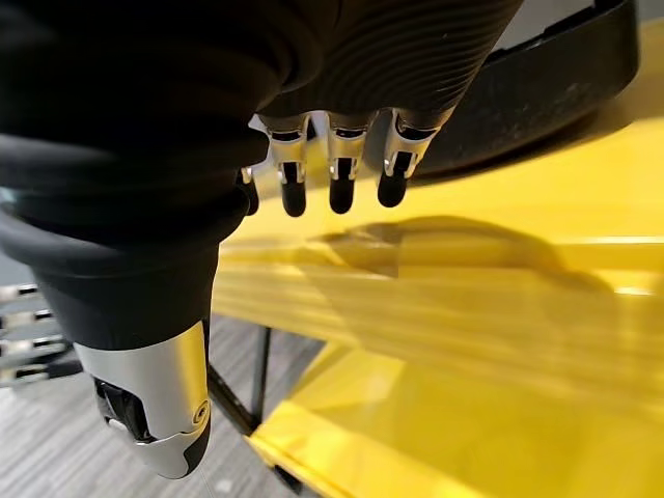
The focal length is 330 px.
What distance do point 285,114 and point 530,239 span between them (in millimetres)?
99

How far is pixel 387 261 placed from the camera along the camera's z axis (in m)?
0.16

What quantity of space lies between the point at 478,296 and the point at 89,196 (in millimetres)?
129

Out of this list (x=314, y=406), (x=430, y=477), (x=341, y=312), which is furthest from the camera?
(x=314, y=406)

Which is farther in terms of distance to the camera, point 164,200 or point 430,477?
point 430,477

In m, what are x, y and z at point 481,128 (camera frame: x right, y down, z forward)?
(0.092, -0.076, 0.182)

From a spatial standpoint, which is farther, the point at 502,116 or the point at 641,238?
the point at 502,116

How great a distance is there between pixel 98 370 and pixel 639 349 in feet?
0.50

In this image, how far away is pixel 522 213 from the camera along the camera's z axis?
5.50 inches

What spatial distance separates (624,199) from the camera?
12.0 centimetres

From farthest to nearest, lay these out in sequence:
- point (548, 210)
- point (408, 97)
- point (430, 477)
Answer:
point (430, 477)
point (548, 210)
point (408, 97)

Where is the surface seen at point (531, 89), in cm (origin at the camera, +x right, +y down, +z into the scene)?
(10.7, -8.7, 16.3)

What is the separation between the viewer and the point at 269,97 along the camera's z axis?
0.06 meters

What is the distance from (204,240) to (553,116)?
0.19 meters

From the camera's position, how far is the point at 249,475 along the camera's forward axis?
0.74 metres

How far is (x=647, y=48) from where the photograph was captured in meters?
0.21

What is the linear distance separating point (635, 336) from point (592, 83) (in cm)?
13.0

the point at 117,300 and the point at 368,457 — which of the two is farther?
the point at 368,457

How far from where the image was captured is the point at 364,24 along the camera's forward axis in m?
0.06

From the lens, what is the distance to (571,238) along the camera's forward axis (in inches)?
4.49

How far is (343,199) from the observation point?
166 mm

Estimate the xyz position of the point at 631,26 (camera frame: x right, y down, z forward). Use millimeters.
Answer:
(147, -112, 149)
